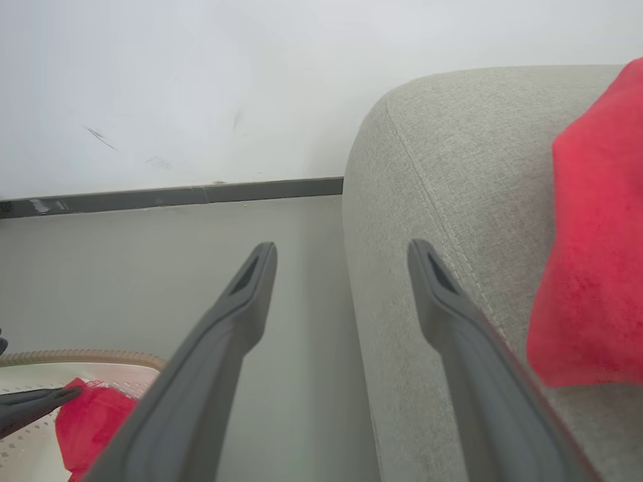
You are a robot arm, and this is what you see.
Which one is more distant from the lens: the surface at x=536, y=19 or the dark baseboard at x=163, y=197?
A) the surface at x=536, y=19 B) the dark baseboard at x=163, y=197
B)

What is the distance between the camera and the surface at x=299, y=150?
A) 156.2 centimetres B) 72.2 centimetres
B)

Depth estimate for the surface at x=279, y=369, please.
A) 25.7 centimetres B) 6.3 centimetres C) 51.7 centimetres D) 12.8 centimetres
C)

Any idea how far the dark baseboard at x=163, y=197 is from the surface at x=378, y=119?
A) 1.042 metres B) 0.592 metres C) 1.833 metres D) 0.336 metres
B)

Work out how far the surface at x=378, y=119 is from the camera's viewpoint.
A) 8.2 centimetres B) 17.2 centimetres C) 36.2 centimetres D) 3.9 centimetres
C)

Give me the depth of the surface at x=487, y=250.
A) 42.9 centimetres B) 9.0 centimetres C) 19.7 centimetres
C)

